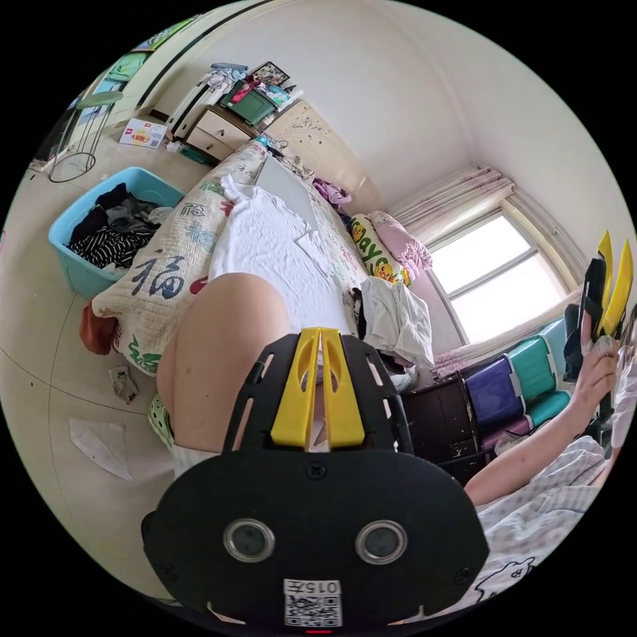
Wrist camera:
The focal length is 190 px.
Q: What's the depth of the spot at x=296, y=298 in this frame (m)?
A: 0.652
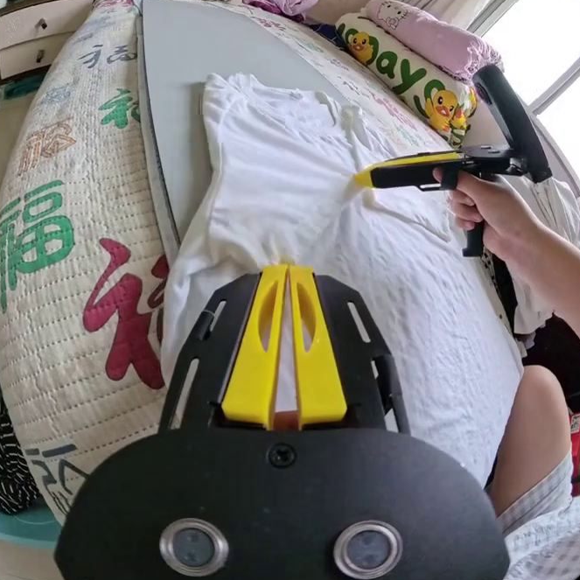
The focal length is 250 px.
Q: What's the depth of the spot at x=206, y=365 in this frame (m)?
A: 0.075
